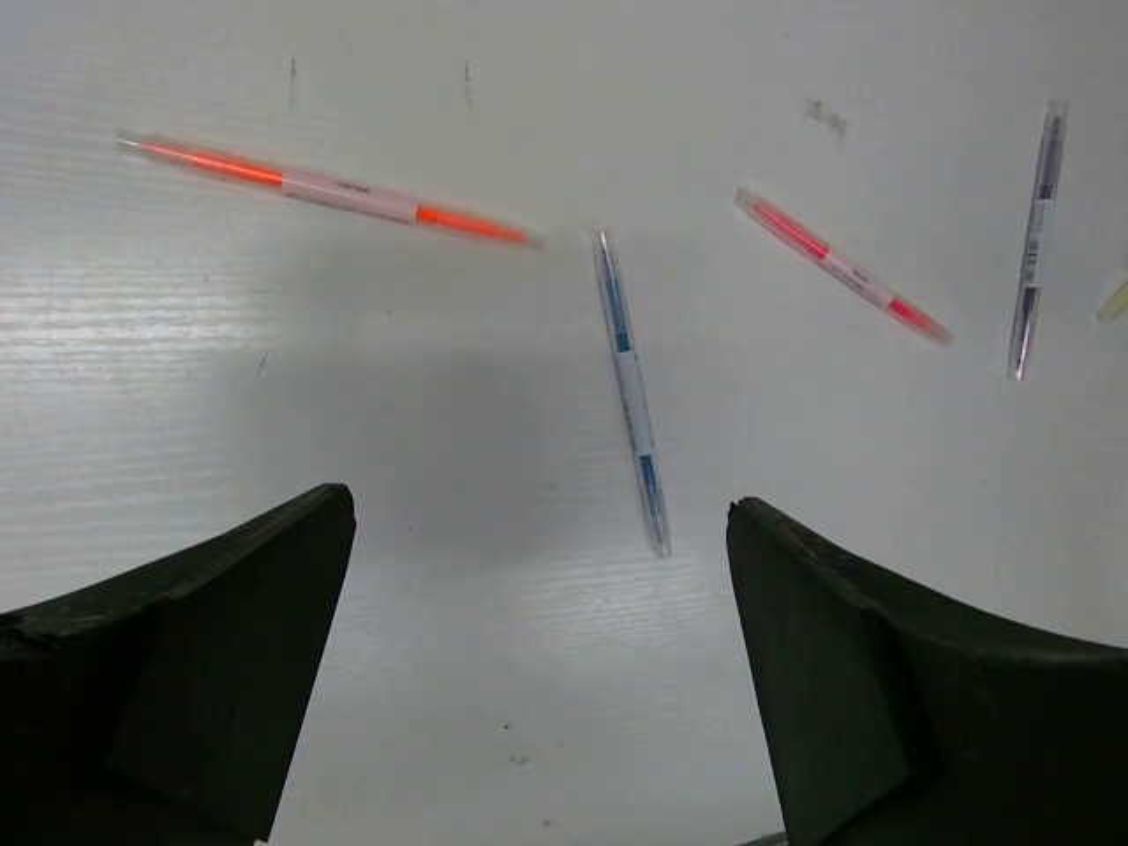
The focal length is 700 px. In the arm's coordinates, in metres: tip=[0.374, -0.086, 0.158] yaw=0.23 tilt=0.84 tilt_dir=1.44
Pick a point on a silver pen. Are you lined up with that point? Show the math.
Silver pen: at (1044, 198)
Where the gripper would land if it went straight down: (421, 432)
Offset right in the picture: about 0.348 m
Offset up in the picture: about 0.121 m
Picture right, in the arm's axes = (cos(yaw), sin(yaw)) = (cos(0.23), sin(0.23)) = (0.974, 0.228)
Picture up, in the arm's axes = (-sin(yaw), cos(yaw)) = (-0.228, 0.974)
Move = offset right * picture right + offset up * picture up = 0.348 * (0.974, 0.228) + 0.121 * (-0.228, 0.974) = (0.311, 0.197) m
Goal = tip + move = (0.374, -0.086) + (0.311, 0.197) = (0.685, 0.111) m
Length of the move = sqrt(0.311^2 + 0.197^2) = 0.368 m
Lined up (within 0.02 m)? 0.368 >= 0.02, so no
